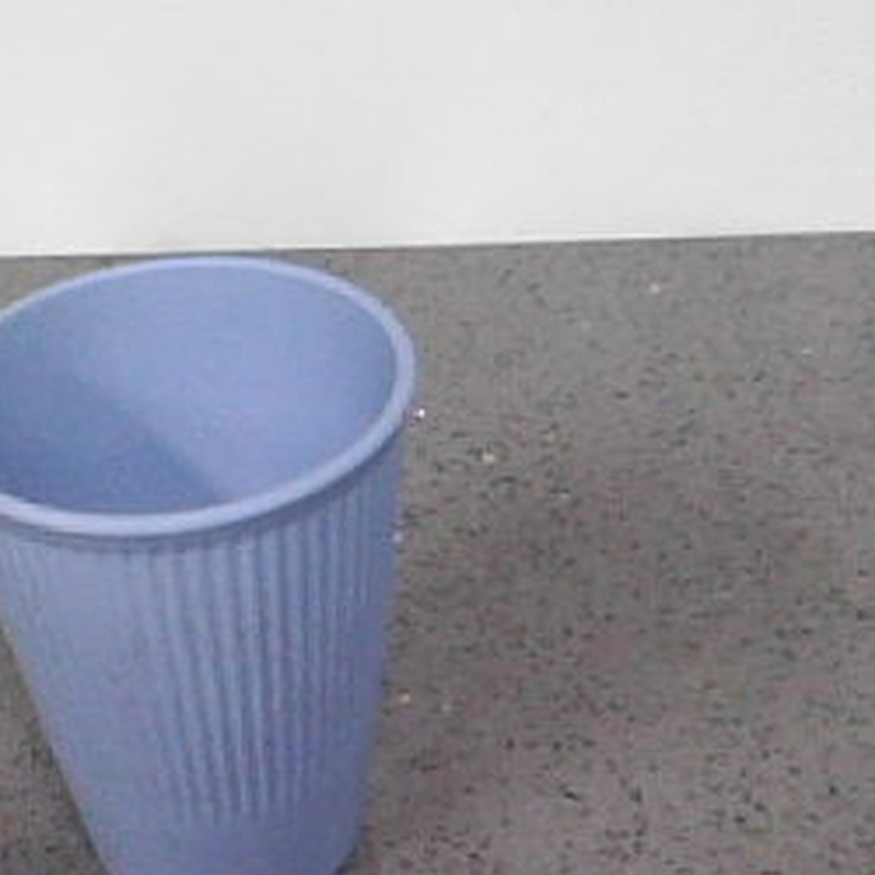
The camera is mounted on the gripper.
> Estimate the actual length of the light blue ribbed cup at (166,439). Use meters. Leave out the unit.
0.117
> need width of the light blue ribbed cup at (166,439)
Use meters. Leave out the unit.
0.069
